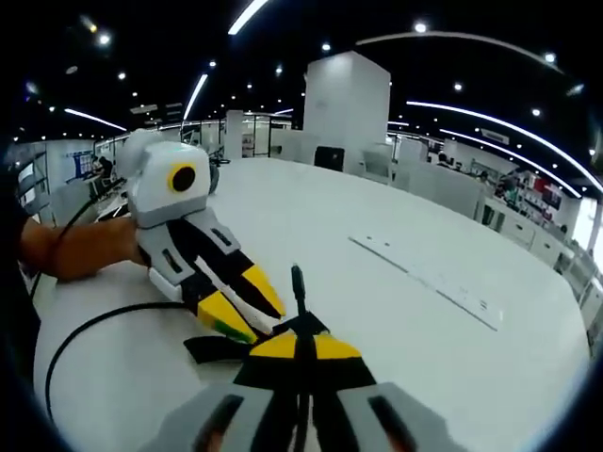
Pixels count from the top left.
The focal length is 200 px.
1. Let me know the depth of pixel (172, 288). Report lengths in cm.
11.8 centimeters
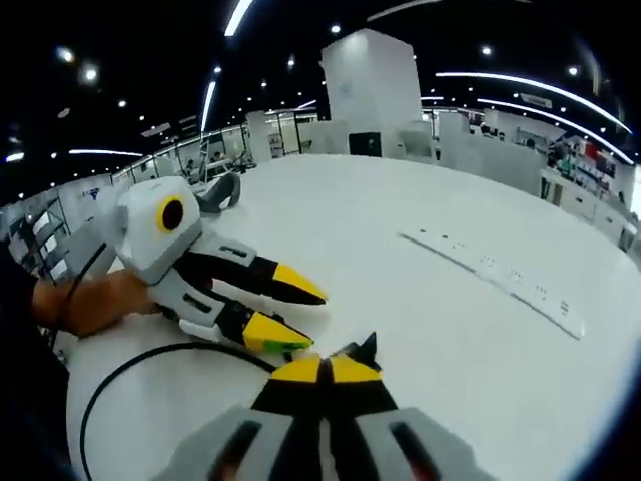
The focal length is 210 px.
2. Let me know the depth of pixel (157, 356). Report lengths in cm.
15.0 centimeters
